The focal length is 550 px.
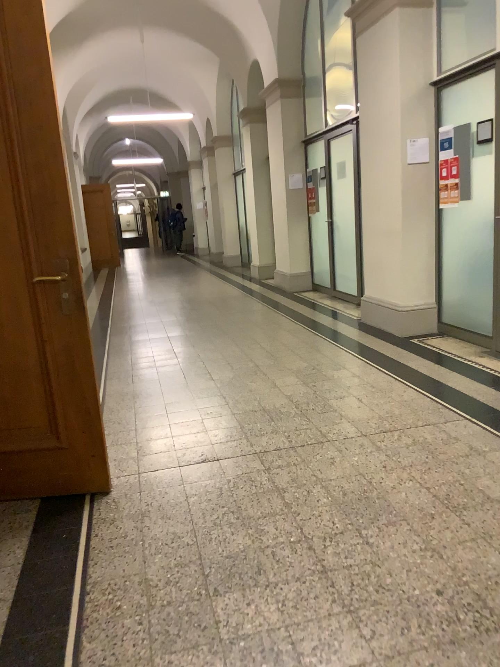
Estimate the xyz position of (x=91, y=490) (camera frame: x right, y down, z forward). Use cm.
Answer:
(-71, 74, 250)

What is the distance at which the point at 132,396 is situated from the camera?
12.7ft

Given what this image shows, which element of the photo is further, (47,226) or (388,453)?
(388,453)

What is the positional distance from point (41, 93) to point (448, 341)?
145 inches

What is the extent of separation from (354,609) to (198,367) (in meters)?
2.94

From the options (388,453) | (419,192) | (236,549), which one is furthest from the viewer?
(419,192)

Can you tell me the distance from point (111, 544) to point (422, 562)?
115 cm

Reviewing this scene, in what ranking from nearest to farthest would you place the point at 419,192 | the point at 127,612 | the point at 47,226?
the point at 127,612 < the point at 47,226 < the point at 419,192

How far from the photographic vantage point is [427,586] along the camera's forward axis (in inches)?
70.0

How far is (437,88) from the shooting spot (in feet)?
15.4

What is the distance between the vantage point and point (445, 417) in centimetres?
315

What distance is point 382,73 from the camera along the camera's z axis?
15.7 feet

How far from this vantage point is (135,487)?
2.58 meters

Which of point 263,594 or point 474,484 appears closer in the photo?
point 263,594

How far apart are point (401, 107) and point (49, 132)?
357 cm

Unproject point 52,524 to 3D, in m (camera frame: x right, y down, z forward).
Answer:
(-0.82, 0.83, 2.31)

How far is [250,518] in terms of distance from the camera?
2248 millimetres

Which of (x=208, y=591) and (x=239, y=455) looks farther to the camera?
(x=239, y=455)

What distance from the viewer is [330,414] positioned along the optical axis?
3.34 meters

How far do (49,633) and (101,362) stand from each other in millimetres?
3142

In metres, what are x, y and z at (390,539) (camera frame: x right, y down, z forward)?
(0.52, 0.79, 2.04)

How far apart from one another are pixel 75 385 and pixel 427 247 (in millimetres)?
3605

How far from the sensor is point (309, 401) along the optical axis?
11.8 ft
